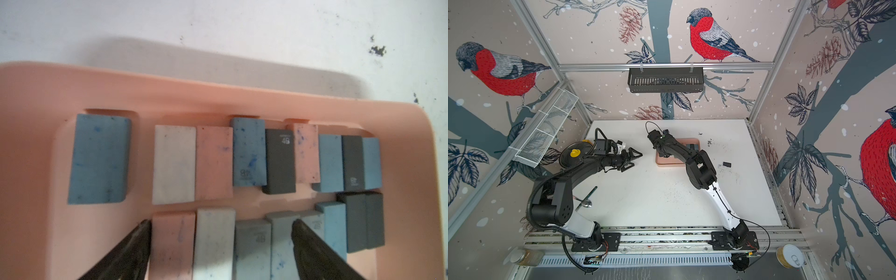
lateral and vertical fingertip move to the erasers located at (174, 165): Left: 3 cm, up: 3 cm
